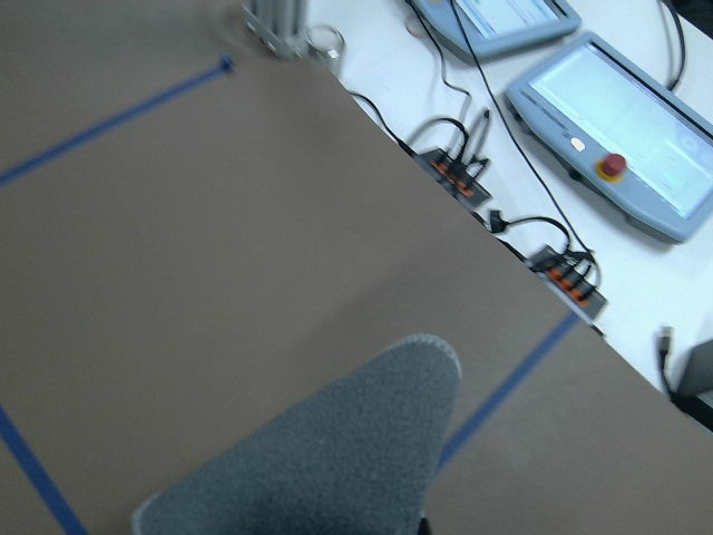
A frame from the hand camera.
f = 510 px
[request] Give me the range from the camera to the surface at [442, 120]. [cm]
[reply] 67.9
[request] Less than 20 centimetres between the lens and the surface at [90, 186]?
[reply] No
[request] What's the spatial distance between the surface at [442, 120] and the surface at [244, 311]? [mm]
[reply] 404
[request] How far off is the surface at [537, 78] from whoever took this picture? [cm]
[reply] 70.3
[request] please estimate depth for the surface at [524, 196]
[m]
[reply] 0.635
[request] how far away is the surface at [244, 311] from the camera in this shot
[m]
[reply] 0.414
